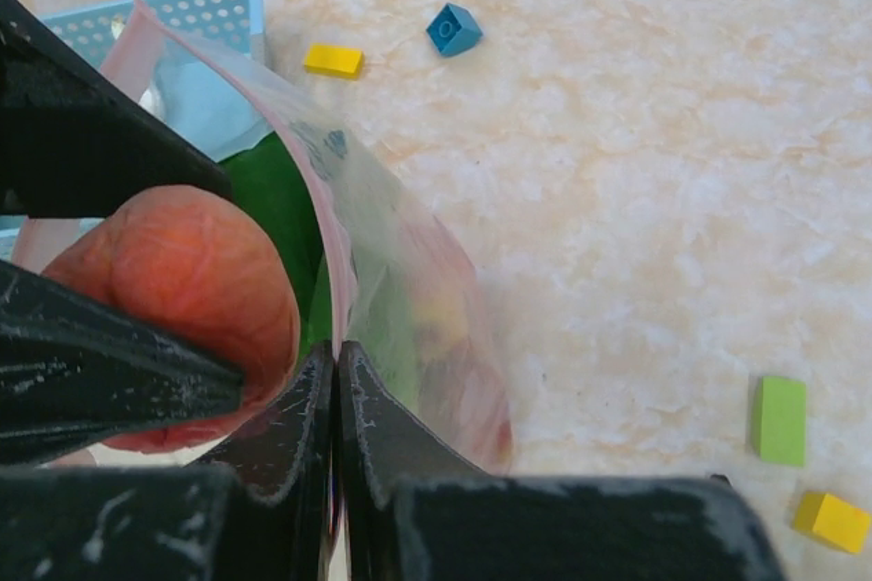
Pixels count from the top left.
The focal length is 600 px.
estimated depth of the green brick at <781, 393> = 38.3 cm
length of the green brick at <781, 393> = 5.4 cm
